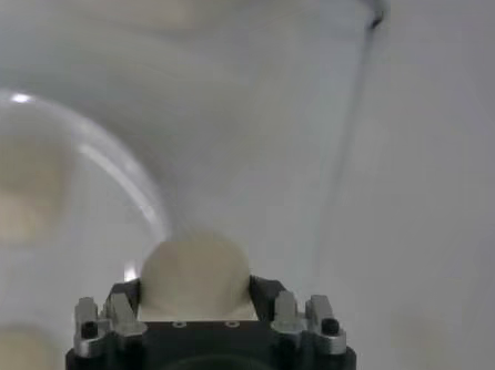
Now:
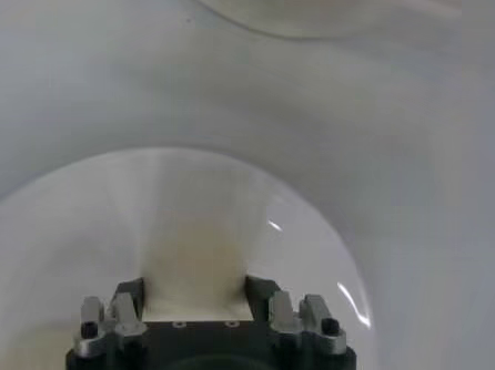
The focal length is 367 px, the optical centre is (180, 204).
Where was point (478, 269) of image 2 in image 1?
[260, 229]
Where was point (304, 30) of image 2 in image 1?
[138, 31]
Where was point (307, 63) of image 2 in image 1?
[138, 56]
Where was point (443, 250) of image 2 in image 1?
[234, 212]
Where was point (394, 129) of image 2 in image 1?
[203, 116]
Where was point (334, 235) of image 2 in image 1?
[142, 185]
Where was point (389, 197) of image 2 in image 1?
[194, 166]
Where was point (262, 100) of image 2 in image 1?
[99, 78]
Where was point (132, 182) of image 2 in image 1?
out of view
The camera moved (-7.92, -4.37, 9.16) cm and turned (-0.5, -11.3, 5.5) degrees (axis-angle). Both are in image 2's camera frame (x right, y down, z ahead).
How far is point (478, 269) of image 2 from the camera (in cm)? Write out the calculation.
Match in image 1: (260, 229)
Lens distortion: too large to triangulate
Estimated depth ≈ 31.2 cm
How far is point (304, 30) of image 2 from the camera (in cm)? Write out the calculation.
Match in image 1: (138, 31)
Lens distortion: small
Corrected for the turn = (138, 31) rotated by (0.5, 11.3, -5.5) degrees = (194, 30)
Parallax in x = 194 - 304 = -110 px
Pixels from centre = 194 - 180 = 14 px
Depth = (focal length × move right - pixels from centre × move ahead) / parallax = (367 × (-7.92) - 14 × 9.16) / (-110) = (-2906.64 - 128.24) / (-110) = -3034.88 / (-110) = 27.6 cm
